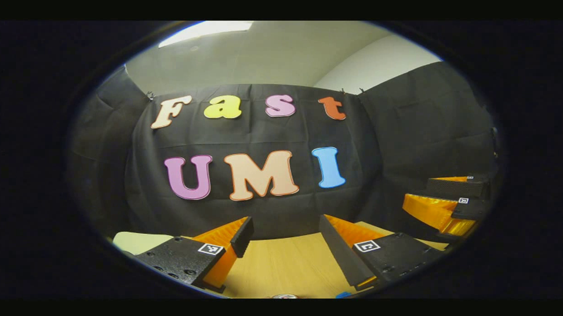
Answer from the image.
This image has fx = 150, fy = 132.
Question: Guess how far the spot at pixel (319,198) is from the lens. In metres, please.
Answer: ~0.723 m

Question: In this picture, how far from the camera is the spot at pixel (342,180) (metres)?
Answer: ~0.760 m

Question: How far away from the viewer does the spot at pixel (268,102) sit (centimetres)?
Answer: ~84.6 cm

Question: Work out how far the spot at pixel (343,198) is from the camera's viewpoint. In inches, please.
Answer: ~29.3 in

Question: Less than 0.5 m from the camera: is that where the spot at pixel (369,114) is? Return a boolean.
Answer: False

